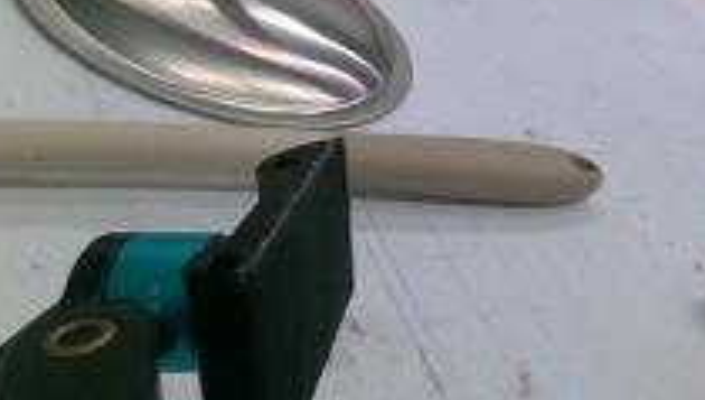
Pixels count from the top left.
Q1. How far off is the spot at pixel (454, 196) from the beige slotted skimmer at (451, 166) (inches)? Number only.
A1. 0.5

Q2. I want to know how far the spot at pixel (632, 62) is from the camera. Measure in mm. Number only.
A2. 424

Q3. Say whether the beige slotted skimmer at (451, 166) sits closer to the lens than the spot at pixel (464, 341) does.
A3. No

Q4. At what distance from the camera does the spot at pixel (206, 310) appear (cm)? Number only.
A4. 7.1

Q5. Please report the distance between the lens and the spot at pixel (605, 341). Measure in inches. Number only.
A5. 8.7

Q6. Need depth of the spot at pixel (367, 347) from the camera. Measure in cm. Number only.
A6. 18.9

